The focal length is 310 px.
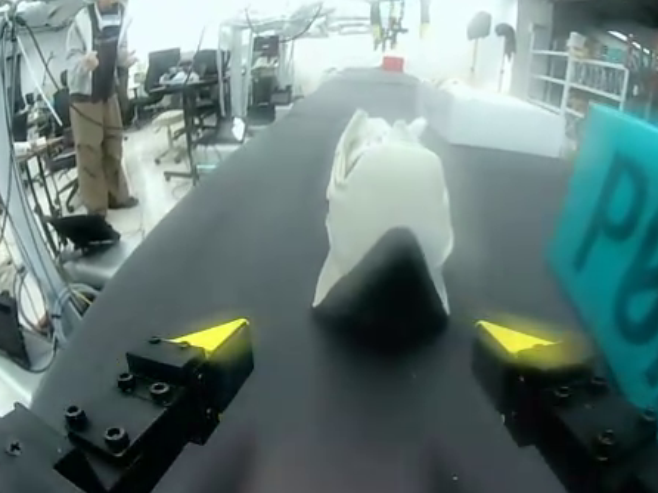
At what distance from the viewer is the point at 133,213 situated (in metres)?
1.849

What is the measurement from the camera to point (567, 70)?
2.799m

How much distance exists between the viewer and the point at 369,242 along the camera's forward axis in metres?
0.163

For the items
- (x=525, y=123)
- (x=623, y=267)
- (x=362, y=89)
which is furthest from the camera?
(x=362, y=89)

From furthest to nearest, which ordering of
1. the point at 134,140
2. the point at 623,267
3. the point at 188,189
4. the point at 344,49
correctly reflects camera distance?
the point at 344,49 > the point at 134,140 > the point at 188,189 > the point at 623,267

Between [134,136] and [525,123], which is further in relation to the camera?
[134,136]

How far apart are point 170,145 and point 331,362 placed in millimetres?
3309

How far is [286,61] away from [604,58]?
4.190m

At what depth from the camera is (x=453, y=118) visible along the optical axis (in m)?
0.547

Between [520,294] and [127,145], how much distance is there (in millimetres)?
4360

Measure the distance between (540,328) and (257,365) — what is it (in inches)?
7.79

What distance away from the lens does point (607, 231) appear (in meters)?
0.159

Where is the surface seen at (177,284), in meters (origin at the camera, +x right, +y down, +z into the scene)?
(-0.124, 0.033, 0.233)

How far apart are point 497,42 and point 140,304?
17.768 feet

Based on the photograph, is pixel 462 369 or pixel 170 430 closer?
pixel 170 430

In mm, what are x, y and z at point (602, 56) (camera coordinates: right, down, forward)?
(3499, -2383, 2254)

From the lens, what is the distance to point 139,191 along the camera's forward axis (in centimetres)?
214.7

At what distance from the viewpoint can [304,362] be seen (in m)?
0.179

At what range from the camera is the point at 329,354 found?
18.4 cm

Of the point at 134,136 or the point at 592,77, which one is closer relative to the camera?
the point at 592,77

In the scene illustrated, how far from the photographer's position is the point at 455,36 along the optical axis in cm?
367.0

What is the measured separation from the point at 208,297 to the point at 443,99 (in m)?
0.613

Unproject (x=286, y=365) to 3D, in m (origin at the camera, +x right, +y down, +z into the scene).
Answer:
(-0.026, 0.071, 0.177)
